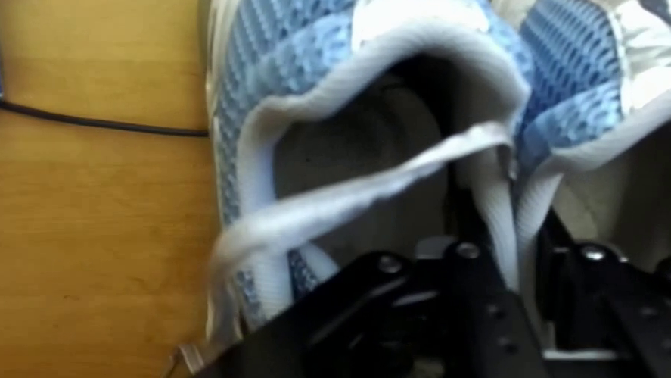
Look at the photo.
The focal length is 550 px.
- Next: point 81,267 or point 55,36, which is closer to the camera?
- Closer: point 55,36
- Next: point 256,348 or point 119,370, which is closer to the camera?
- Closer: point 256,348
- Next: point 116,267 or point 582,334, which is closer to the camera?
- Closer: point 582,334
